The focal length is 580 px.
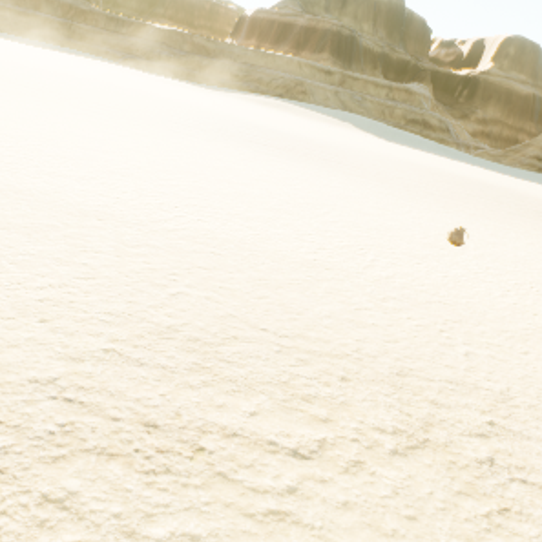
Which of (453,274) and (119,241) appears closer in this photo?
(119,241)

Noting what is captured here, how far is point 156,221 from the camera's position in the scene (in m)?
9.48

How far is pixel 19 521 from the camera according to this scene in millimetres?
3153

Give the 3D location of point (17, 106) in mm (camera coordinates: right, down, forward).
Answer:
(-8246, -5363, 17961)

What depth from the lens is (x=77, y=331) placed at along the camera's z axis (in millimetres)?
5279

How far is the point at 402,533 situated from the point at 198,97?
186 ft

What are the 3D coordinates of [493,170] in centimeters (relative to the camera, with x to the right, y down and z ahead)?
(2478, -1158, 6727)

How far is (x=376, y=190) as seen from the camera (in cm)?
2134

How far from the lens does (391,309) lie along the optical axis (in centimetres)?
850

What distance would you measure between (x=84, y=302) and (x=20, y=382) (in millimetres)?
1674

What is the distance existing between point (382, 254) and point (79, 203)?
5855mm

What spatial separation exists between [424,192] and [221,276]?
18.9m

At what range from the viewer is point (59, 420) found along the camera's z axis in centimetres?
403

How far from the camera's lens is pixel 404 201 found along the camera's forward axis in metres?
20.4

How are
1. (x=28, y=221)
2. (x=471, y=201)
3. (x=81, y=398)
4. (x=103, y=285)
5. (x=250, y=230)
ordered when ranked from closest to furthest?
(x=81, y=398) → (x=103, y=285) → (x=28, y=221) → (x=250, y=230) → (x=471, y=201)

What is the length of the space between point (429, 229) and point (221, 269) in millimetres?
9550

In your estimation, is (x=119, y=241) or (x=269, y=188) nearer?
(x=119, y=241)

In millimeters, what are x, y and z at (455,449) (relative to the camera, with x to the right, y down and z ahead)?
(1547, 1496, 5268)

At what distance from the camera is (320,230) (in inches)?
481

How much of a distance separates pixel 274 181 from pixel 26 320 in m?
12.5

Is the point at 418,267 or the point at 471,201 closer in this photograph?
the point at 418,267

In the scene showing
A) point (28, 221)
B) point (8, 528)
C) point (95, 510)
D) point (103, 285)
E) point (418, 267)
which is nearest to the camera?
point (8, 528)

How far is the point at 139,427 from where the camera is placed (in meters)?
4.22
